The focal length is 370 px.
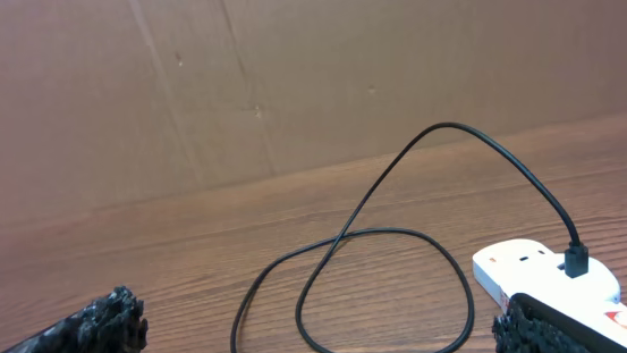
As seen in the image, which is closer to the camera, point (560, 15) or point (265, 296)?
point (265, 296)

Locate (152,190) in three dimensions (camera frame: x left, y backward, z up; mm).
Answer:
(302, -703, -26)

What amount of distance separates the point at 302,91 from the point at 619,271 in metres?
0.461

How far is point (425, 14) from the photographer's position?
1.728 ft

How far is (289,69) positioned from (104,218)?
16.92 inches

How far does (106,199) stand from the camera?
2.370 feet

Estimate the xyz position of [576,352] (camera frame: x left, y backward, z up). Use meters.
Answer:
(-0.050, -0.067, -0.033)

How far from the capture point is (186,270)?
462 millimetres

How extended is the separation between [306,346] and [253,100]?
41.2 centimetres

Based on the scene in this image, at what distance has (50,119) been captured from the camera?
0.665m

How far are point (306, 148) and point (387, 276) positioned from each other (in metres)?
0.320

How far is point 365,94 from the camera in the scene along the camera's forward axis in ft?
1.921

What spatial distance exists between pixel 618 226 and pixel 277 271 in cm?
34.8

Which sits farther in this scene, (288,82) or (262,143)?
(262,143)

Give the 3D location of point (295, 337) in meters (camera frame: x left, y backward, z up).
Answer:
(0.016, -0.326, -0.142)

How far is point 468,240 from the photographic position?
14.93 inches

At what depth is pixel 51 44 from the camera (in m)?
0.607

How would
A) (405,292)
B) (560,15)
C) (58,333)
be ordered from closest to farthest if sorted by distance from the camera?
(58,333)
(405,292)
(560,15)

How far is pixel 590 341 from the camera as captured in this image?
0.214 ft

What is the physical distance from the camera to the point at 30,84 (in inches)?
25.22

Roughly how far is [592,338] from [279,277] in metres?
0.359

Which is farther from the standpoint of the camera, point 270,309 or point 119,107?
point 119,107

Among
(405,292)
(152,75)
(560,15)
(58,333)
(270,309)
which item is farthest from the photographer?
(152,75)
